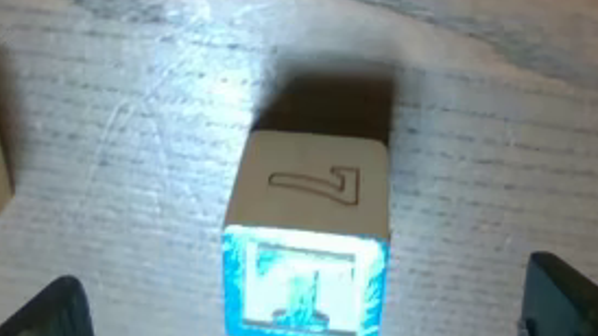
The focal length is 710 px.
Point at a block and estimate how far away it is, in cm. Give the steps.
Pixel: (306, 234)
Edge pixels: (223, 232), (386, 248)
Size in pixels = sqrt((386 - 223)^2 + (248 - 232)^2) = 164 px
Real size ≈ 2.9 cm
Depth = focal length * real size / size in pixels = 710 * 2.9 / 164 = 12.6 cm
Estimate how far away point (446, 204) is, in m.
0.156
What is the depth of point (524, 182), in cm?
15.1
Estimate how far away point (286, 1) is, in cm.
13.7
